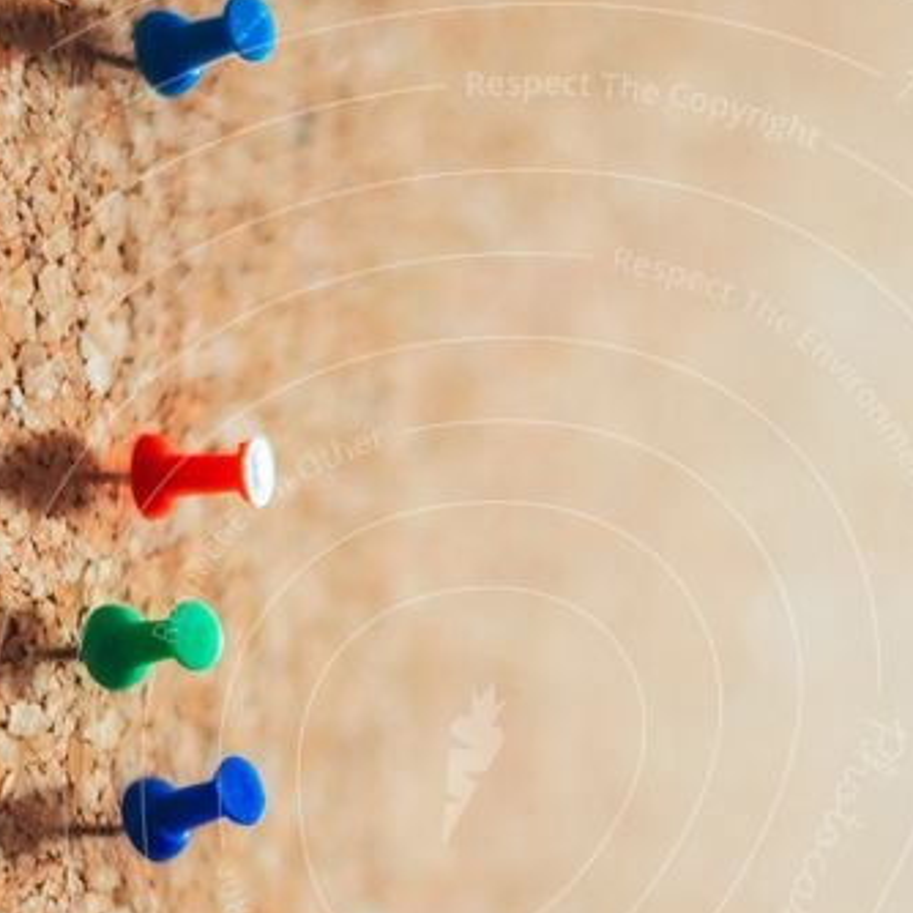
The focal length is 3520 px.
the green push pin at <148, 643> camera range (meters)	0.291
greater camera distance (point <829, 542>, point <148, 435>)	point <829, 542>
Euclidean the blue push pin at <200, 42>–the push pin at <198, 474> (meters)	0.036
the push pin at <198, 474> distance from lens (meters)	0.298
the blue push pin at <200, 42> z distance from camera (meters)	0.297
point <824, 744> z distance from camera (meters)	0.352
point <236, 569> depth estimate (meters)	0.313
